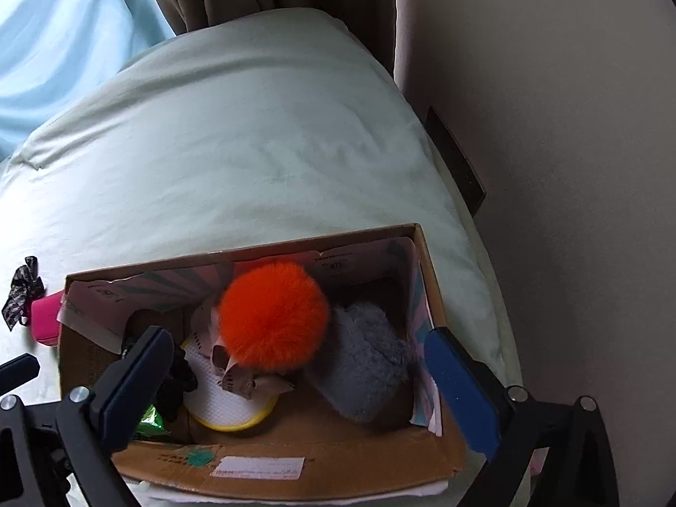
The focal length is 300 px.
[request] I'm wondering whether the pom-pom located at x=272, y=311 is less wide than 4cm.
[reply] no
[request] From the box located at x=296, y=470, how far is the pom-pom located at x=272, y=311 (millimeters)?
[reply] Looks like 117mm.
